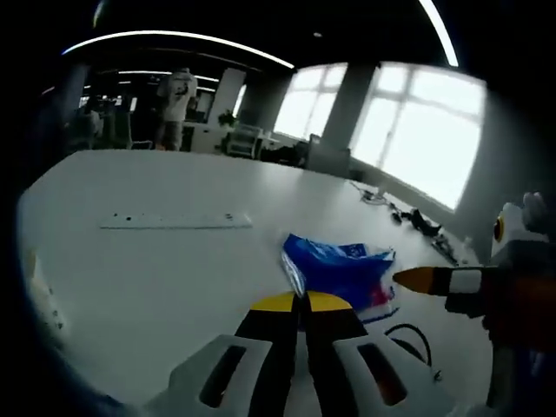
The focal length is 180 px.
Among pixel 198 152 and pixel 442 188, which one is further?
pixel 198 152

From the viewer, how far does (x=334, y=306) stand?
8.6 centimetres

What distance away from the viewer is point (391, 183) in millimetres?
2075

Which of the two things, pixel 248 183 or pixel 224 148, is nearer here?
pixel 248 183

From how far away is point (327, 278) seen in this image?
0.414ft

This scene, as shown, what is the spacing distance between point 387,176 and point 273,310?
7.906 feet

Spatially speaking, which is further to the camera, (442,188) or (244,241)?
(442,188)

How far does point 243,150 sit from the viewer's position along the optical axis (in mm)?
2914

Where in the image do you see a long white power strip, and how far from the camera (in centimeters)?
[176, 221], 26.9 centimeters

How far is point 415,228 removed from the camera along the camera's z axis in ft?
2.475

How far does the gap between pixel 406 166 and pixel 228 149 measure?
2.651 m

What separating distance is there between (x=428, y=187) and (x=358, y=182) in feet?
3.543

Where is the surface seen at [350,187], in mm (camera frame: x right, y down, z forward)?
(339, -162, 1099)

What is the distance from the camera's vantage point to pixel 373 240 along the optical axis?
18.46 inches

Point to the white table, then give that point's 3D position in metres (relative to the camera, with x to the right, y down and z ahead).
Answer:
[156,261], at (-0.179, 0.061, 0.182)

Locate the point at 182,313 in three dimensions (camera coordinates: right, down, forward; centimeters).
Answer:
(-11.6, 10.1, 14.1)

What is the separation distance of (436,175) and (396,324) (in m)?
2.117

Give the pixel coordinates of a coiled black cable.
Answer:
(410, 340)

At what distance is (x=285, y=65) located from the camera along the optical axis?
321.0cm

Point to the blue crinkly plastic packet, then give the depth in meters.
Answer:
(340, 273), 0.131 meters

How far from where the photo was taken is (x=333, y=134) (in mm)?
2799
